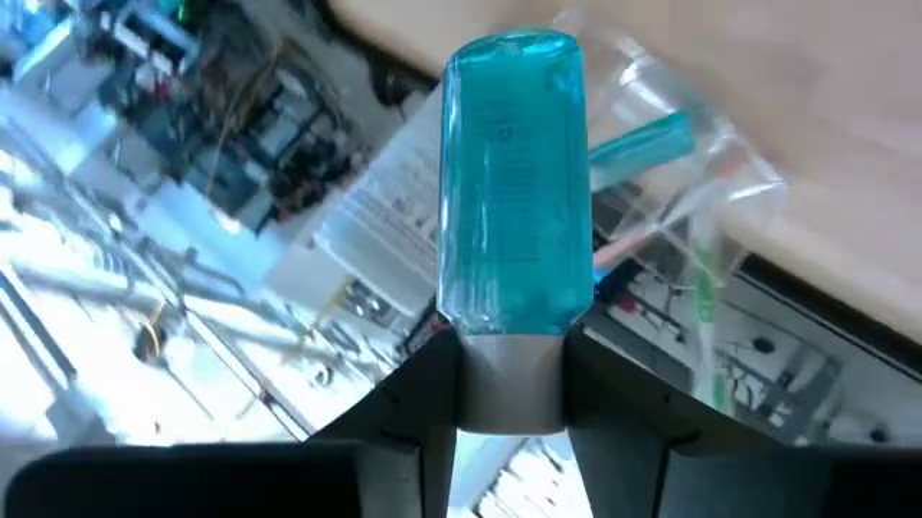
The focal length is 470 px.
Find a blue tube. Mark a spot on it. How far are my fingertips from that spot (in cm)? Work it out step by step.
Where the fingertips would meet: pixel (508, 345), depth ≈ 11.0 cm
Blue tube: pixel (515, 187), depth ≈ 9.6 cm
Ahead = object depth − fingertip depth = 9.6 − 11.0 = -1.4 cm
Right of the fingertips ≈ 0.0 cm
Down from the fingertips ≈ -3.5 cm
Distance = √(ahead² + right² + down²) = √((-1.4)² + 0.0² + (-3.5)²) = 3.8 cm
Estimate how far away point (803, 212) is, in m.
0.299
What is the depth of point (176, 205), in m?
4.806
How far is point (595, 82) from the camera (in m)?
0.333
